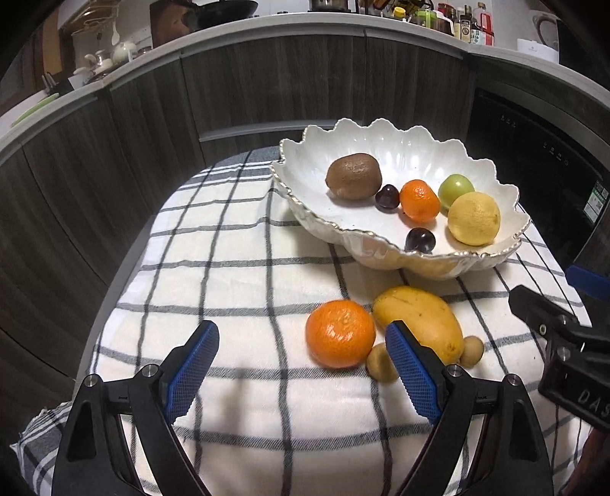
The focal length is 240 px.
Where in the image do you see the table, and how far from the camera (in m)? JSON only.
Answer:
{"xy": [236, 244], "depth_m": 0.232}

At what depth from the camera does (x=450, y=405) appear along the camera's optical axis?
52 mm

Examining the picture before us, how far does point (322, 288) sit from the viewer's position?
0.634ft

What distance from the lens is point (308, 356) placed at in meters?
0.154

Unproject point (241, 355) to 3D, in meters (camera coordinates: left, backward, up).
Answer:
(0.044, -0.156, -0.069)

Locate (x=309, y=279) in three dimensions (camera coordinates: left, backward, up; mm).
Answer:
(-6, -200, -17)

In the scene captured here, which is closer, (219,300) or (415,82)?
(219,300)

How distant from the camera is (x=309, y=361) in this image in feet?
0.497

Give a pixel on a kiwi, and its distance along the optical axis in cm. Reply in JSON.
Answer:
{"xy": [353, 176], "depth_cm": 22.9}

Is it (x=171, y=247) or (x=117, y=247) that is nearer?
(x=171, y=247)

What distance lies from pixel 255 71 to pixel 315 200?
61.9 centimetres

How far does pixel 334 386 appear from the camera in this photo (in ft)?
0.452

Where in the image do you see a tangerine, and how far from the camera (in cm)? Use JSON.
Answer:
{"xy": [340, 333], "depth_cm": 13.2}

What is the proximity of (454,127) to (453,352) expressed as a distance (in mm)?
884

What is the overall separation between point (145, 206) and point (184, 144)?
40.3cm

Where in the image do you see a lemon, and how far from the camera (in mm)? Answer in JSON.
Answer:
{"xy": [474, 218], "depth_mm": 169}

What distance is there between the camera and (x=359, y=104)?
629 millimetres

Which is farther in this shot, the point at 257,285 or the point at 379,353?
the point at 257,285

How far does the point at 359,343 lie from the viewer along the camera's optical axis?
0.431 feet

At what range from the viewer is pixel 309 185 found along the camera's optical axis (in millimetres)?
259

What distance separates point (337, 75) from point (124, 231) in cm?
99.7

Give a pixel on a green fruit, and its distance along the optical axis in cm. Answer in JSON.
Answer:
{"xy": [456, 189], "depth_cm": 21.0}

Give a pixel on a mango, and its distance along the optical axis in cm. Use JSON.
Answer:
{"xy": [419, 322], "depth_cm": 13.2}
